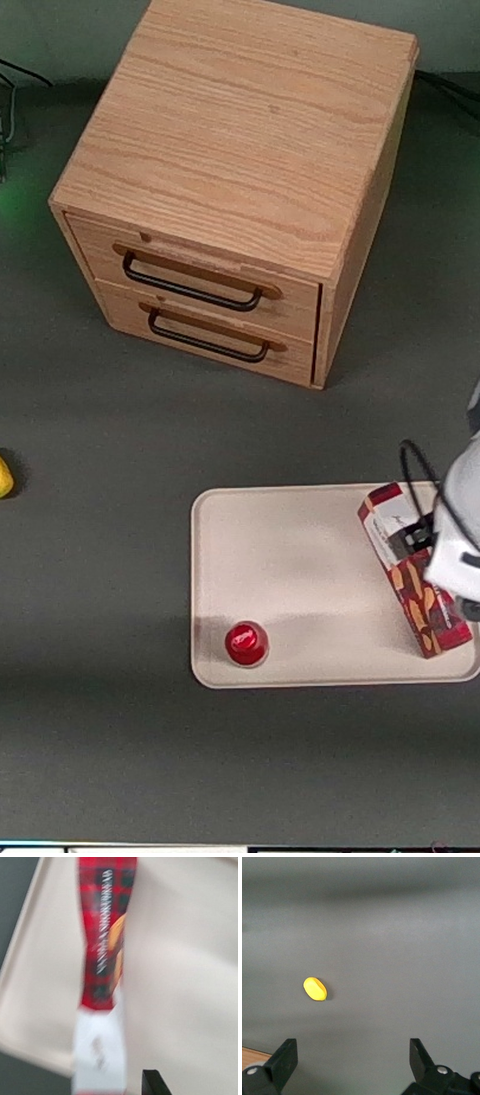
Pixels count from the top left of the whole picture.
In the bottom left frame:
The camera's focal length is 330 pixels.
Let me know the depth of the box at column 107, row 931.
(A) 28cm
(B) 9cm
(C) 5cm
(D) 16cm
A
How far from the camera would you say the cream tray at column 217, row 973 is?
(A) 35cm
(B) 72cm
A
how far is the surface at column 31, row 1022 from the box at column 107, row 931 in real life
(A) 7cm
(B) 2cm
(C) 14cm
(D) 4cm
C
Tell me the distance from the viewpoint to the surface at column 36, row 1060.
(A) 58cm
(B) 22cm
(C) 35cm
C
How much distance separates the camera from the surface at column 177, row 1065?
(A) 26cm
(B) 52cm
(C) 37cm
C
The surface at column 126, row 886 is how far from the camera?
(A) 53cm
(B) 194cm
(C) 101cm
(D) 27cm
D
